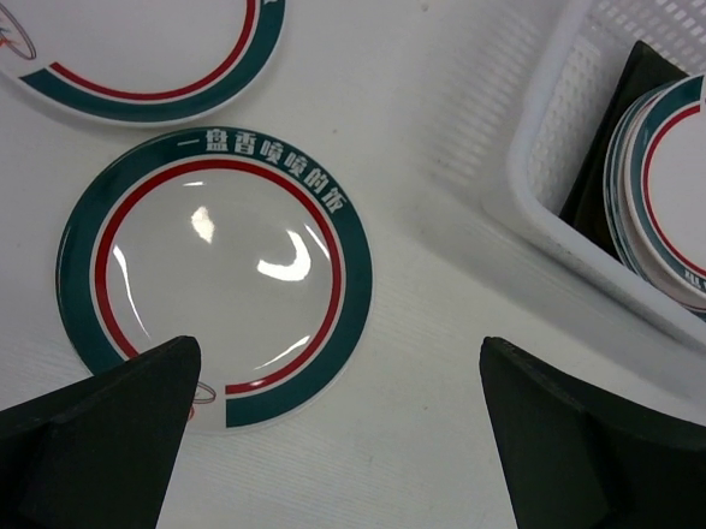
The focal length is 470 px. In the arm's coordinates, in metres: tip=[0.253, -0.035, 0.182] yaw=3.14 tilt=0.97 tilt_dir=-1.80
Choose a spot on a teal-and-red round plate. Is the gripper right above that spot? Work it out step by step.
Teal-and-red round plate: at (215, 277)
Where the gripper would land: (266, 332)
Offset right in the image ≈ -0.033 m
Offset up in the image ≈ 0.037 m
Image right, in the arm's axes = (cos(yaw), sin(yaw)) = (cos(3.14), sin(3.14)) = (-1.000, 0.002)
Image up, in the arm's axes = (-sin(yaw), cos(yaw)) = (-0.002, -1.000)
Move = offset right × image right + offset up × image up = -0.033 × (-1.000, 0.002) + 0.037 × (-0.002, -1.000) = (0.033, -0.037) m
Target = tip + move = (0.253, -0.035) + (0.033, -0.037) = (0.286, -0.072) m
Length of the move = √(0.033² + (-0.037)²) = 0.050 m
Lined up (within 0.02 m)? 0.050 ≥ 0.02, so no
